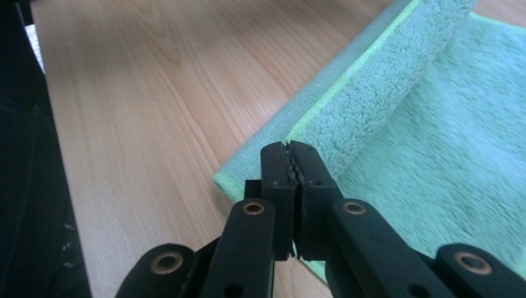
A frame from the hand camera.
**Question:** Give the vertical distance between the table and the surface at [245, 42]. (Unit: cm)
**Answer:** ~0.0 cm

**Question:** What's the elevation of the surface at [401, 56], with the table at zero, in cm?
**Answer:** ~2.8 cm

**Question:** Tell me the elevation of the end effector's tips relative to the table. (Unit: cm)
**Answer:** ~5.1 cm

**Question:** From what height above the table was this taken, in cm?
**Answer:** ~15.2 cm

